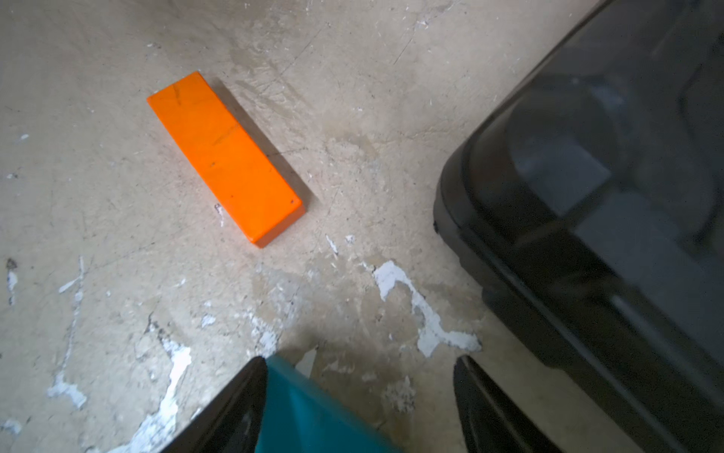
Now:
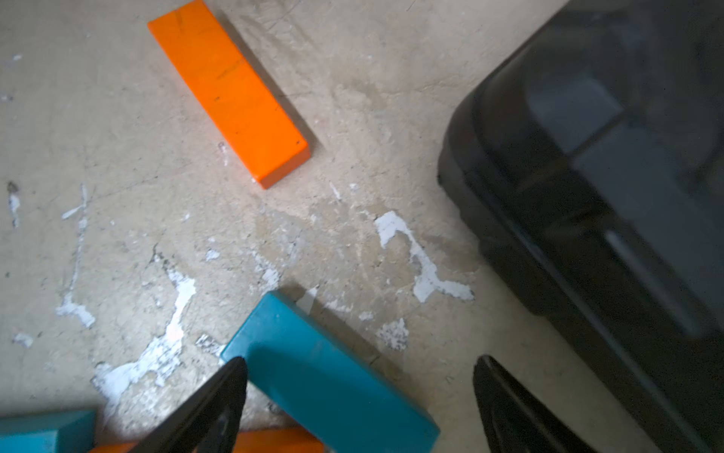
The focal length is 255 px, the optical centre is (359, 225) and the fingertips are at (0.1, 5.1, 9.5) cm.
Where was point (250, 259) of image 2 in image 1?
[247, 322]
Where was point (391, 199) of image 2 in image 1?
[389, 248]
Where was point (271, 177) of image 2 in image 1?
[266, 237]
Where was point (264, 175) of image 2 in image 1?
[259, 236]
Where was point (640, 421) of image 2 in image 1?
out of view
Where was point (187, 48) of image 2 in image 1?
[184, 118]
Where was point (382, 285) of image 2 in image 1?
[384, 341]
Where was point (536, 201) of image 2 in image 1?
[535, 258]
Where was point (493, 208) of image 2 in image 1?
[491, 263]
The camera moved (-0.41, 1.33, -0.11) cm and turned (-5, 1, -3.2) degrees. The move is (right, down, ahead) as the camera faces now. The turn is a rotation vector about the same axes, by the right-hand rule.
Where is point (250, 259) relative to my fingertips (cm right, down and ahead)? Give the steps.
Match in image 1: (247, 322)
Lens distortion: small, but non-square pixels can throw off triangulation
Depth by eye ≈ 12.0 cm
Right of the camera = (x - centre x) * depth / focal length = (250 - 359) * 12.0 / 255 = -5.1 cm
Down from the camera = (y - centre y) * depth / focal length = (259 - 225) * 12.0 / 255 = 1.6 cm
Offset = (right, down, depth) - fingertips = (-5.1, 1.6, 12.0) - (0.1, 5.1, 9.5) = (-5.2, -3.5, 2.5) cm
Would closing now pinch that exact spot? no
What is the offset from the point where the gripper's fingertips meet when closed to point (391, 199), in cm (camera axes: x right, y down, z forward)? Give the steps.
Match in image 1: (389, 248)
Lens distortion: small, but non-square pixels can throw off triangulation
Depth by eye ≈ 13.4 cm
Right of the camera = (x - centre x) * depth / focal length = (391 - 359) * 13.4 / 255 = 1.7 cm
Down from the camera = (y - centre y) * depth / focal length = (199 - 225) * 13.4 / 255 = -1.4 cm
Offset = (right, down, depth) - fingertips = (1.7, -1.4, 13.4) - (0.1, 5.1, 9.5) = (1.6, -6.5, 3.9) cm
Would closing now pinch that exact spot? no
